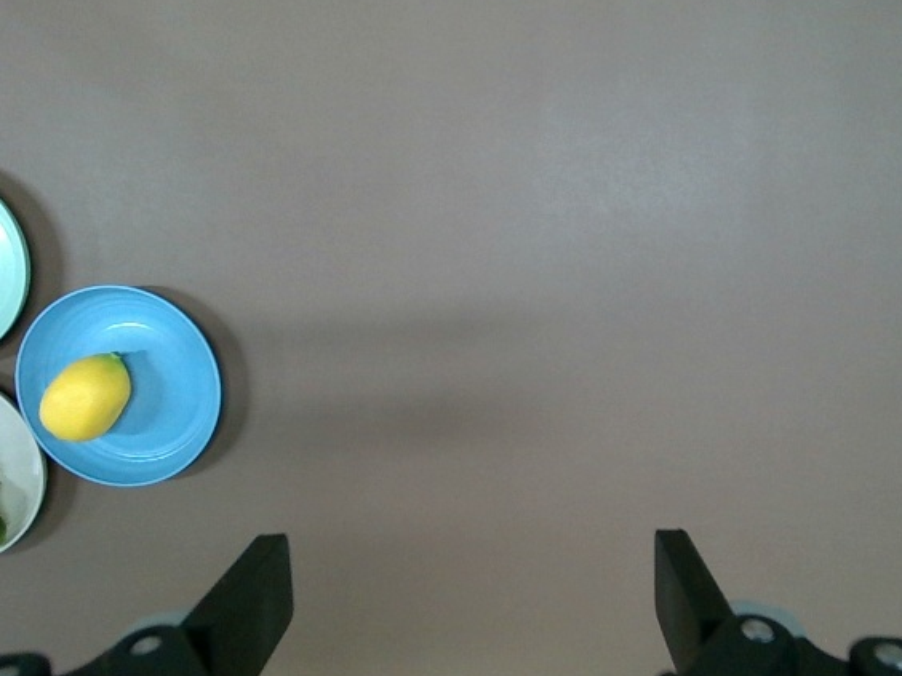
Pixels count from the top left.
- the blue plate at (168, 408)_width: 21 centimetres
- the blue plate at (168, 408) ↔ the lemon at (85, 397) distance: 7 centimetres
